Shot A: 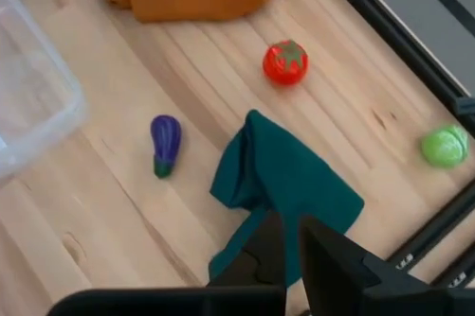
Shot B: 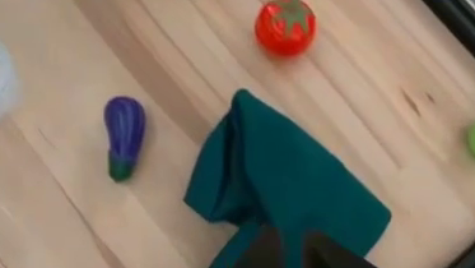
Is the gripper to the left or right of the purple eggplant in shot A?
Right.

